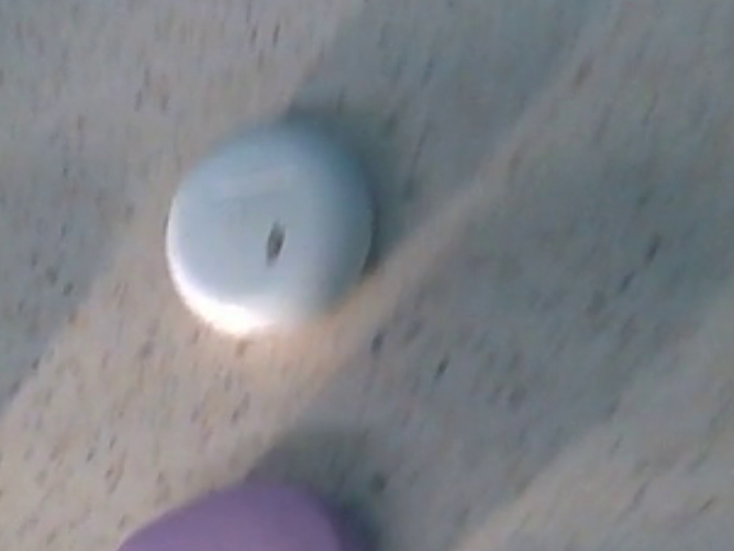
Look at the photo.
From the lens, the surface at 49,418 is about 24 cm away.
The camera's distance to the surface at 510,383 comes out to 20 cm.
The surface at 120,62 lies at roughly 27 cm from the camera.
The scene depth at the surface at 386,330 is 22 cm.
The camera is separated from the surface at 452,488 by 20 cm.
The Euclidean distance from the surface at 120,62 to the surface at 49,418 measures 10 cm.
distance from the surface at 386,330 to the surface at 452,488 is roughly 4 cm
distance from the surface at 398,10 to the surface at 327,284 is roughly 7 cm
